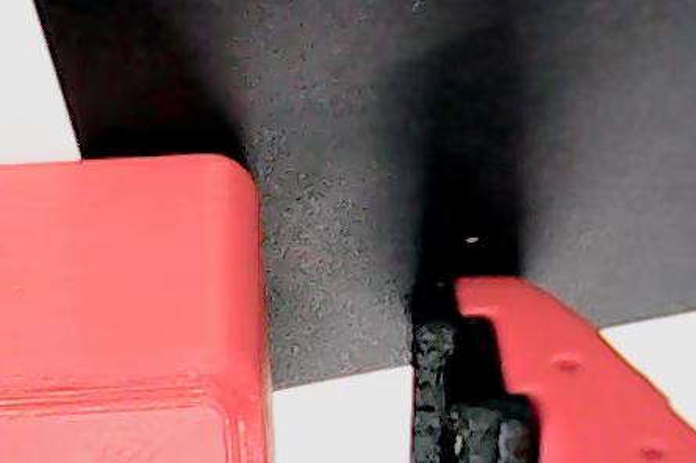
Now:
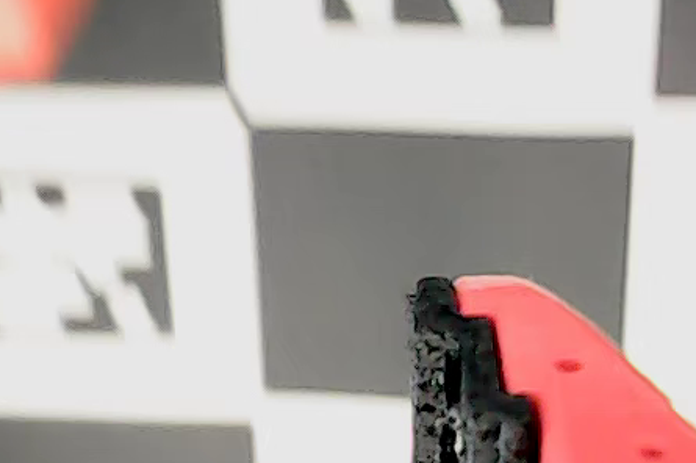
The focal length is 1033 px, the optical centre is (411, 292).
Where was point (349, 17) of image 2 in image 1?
out of view
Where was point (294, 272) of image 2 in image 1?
out of view
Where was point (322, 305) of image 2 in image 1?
out of view
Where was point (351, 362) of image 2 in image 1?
out of view
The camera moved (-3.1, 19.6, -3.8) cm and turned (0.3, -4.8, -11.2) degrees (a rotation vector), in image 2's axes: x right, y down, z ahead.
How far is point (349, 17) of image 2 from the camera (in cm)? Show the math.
In image 1: out of view, so can't triangulate
Estimated depth ≈ 18.9 cm
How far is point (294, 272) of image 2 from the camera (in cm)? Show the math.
In image 1: out of view, so can't triangulate
Estimated depth ≈ 21.3 cm
